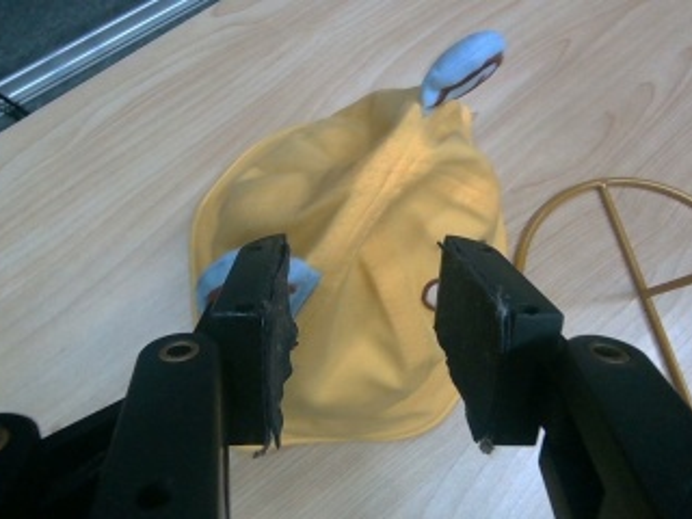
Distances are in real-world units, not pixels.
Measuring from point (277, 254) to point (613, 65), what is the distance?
14.18 inches

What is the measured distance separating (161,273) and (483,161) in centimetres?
19.9

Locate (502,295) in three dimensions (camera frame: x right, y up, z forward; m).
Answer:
(0.026, -0.006, 0.079)

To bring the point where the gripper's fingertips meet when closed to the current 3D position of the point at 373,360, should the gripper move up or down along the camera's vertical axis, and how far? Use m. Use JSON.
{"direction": "down", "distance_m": 0.037}

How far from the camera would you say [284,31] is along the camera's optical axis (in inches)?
13.55

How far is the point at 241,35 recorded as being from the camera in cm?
34.1

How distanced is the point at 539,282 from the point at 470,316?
233 mm

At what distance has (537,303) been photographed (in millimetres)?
77

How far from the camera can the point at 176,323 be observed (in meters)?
0.276

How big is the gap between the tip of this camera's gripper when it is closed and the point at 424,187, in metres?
0.089

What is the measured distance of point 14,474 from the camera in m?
0.050

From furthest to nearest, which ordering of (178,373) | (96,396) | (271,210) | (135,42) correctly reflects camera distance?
1. (135,42)
2. (96,396)
3. (271,210)
4. (178,373)

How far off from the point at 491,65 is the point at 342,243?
3.51 inches

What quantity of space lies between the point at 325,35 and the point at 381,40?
4.2 centimetres

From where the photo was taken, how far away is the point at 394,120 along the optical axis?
7.20 inches

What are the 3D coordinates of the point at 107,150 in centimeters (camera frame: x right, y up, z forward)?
(-16.2, 7.4, 30.7)

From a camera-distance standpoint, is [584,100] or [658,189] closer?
[658,189]

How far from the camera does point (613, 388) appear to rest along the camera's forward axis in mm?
63

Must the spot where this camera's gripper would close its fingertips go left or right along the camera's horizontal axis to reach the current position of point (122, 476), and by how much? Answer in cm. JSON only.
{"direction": "left", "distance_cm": 2.8}

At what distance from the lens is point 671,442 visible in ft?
0.180

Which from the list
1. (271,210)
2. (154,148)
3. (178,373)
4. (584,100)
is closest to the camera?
(178,373)

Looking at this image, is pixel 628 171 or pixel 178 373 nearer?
pixel 178 373

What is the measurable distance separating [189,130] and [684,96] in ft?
1.162

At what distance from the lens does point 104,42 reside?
1.049m

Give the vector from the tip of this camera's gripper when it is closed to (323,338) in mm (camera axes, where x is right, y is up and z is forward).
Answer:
(-14, -25, 76)

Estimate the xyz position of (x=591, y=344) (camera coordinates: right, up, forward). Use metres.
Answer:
(0.037, -0.013, 0.072)

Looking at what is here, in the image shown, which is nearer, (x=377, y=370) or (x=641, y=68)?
(x=377, y=370)
